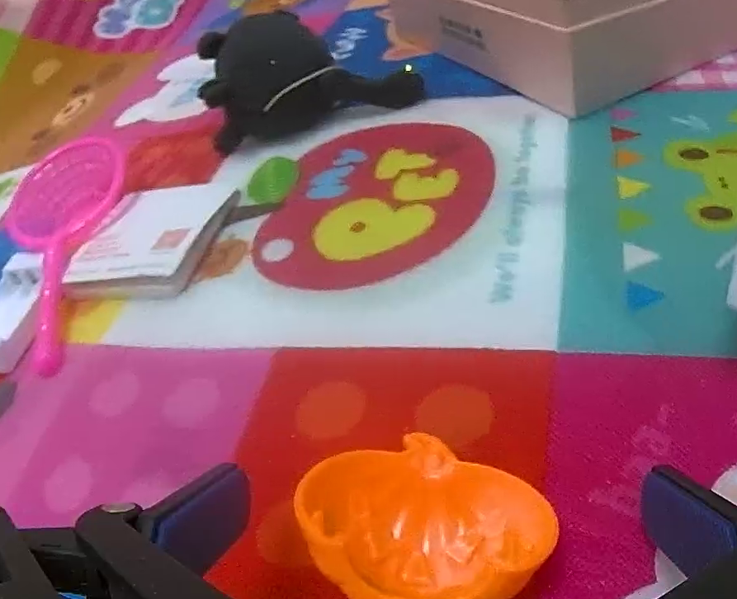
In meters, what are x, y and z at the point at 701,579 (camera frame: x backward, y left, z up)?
(-0.067, -0.044, -0.038)

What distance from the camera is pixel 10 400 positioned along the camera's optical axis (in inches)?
9.86

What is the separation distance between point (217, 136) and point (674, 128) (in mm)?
261

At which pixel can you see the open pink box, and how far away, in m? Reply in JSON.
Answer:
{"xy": [594, 24], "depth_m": 0.262}

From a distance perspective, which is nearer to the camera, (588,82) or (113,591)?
(113,591)

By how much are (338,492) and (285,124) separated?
0.831ft

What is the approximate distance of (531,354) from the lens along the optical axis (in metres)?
0.192

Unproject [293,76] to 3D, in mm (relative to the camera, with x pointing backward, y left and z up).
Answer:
(-326, 44, 125)

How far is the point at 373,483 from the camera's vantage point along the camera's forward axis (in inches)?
5.93

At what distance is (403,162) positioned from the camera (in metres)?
0.301

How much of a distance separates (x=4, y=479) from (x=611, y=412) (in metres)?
0.235

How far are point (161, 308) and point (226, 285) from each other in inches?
1.31

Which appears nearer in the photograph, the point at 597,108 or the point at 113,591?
the point at 113,591

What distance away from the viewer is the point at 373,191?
288 millimetres

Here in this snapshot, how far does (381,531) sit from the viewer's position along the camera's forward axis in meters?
0.144

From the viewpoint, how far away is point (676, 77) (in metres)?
0.305

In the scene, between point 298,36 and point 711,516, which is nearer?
point 711,516

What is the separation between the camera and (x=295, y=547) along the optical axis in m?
0.166
